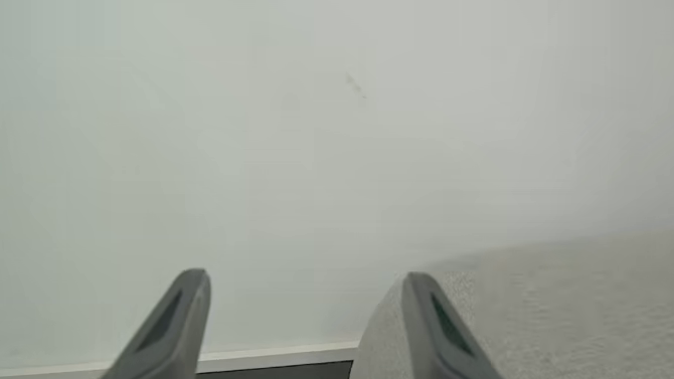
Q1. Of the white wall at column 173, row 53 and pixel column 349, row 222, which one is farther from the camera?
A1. pixel column 349, row 222

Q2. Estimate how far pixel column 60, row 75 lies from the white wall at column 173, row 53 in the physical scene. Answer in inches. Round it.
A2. 5 in

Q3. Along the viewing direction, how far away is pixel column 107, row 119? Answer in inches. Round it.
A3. 22 in

